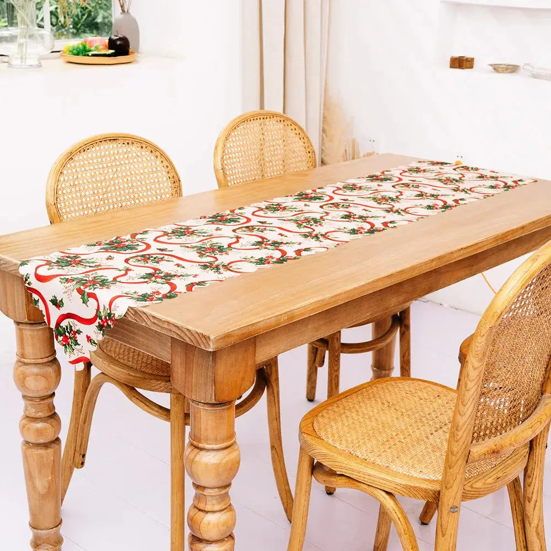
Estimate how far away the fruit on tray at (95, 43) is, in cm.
337.1
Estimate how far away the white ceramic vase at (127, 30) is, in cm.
349.4
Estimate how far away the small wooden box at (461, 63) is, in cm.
349.0
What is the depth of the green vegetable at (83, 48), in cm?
329.9
